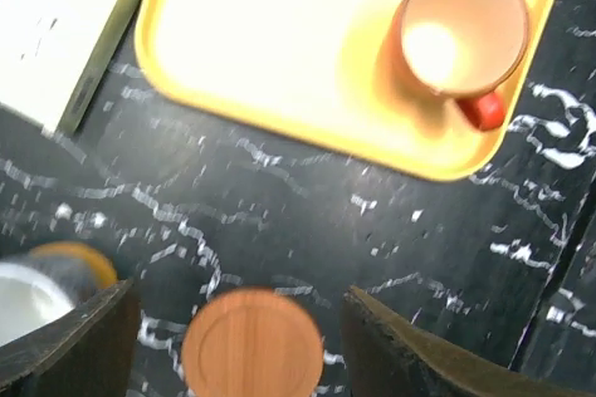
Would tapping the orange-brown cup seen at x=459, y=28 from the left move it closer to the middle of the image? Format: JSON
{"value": "no"}

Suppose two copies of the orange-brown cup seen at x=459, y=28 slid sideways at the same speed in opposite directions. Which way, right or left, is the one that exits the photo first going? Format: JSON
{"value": "right"}

